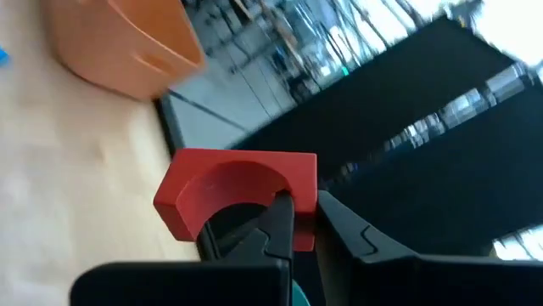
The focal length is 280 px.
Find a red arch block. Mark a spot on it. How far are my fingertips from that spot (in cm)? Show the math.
Where the fingertips would meet: pixel (300, 200), depth: about 10.9 cm
Red arch block: pixel (215, 178), depth: about 11.4 cm
Forward = object depth - fingertip depth = 11.4 - 10.9 = 0.5 cm
Right of the fingertips: about -3.4 cm
Down from the fingertips: about -0.8 cm
Distance = sqrt(forward^2 + right^2 + down^2) = sqrt(0.5^2 + (-3.4)^2 + (-0.8)^2) = 3.5 cm
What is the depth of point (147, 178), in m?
0.38
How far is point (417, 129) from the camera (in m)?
1.17
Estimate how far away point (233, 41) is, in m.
3.54
